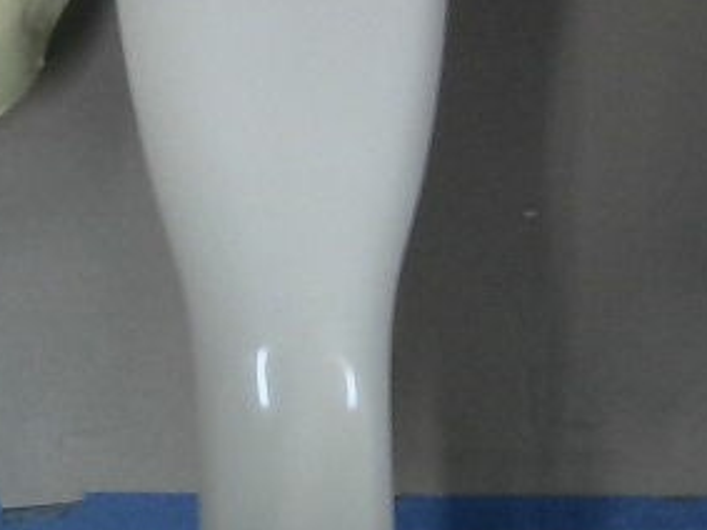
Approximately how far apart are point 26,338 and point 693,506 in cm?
12.3

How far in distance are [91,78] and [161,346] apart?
0.156ft

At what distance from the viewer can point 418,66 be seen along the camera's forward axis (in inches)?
5.04

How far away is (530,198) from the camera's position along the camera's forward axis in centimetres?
20.2

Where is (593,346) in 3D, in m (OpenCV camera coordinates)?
(0.042, 0.014, 0.208)

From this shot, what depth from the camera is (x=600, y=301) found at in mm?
206

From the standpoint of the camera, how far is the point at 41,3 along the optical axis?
17.0 centimetres

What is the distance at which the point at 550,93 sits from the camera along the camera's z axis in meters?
0.20

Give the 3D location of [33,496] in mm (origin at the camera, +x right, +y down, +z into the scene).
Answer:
(-58, 42, 204)

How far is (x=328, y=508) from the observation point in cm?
12.4

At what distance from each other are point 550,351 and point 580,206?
2.6cm

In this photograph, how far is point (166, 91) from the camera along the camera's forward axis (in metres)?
0.12

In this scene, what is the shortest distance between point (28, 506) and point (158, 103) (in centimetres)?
10.6

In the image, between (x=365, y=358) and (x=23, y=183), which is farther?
(x=23, y=183)

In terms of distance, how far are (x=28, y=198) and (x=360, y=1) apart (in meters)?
0.09

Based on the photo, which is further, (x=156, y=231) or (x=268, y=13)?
(x=156, y=231)

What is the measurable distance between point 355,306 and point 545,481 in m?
0.10

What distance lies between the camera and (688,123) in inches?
7.96

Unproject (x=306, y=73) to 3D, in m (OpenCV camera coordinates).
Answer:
(-0.005, -0.020, 0.123)

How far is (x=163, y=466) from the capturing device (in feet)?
0.67
